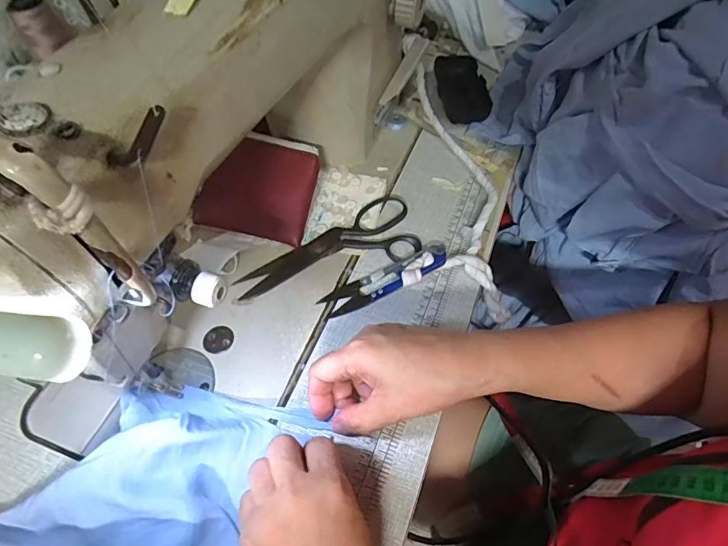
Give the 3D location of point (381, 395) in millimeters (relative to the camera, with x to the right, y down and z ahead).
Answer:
(11, 79, 295)

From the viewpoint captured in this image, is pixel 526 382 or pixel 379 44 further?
pixel 379 44

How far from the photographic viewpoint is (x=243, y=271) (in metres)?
0.42

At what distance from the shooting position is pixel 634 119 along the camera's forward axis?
382mm

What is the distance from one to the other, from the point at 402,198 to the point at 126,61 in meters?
0.28

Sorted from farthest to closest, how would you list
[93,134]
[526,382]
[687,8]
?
[687,8], [526,382], [93,134]

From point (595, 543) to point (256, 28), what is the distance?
0.38 m

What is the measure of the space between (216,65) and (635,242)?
370mm

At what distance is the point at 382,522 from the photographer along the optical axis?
301 millimetres

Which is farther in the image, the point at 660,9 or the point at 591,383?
the point at 660,9

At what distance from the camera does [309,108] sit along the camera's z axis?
1.398 feet

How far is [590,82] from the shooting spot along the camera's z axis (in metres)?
0.43

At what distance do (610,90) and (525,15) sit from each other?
32.1cm

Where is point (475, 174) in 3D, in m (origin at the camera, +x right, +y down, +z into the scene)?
(0.118, -0.103, 0.484)

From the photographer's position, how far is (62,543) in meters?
0.29

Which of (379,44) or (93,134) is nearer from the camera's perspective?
(93,134)

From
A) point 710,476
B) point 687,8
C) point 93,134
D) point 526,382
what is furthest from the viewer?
point 687,8

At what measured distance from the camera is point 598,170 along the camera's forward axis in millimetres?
405

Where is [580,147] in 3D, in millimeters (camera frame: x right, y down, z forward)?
(197, -113, 414)

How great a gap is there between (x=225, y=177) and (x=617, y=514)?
40.5 centimetres

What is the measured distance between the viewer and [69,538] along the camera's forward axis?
0.29m

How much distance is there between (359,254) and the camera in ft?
1.40

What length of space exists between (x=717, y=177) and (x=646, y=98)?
8.4 cm
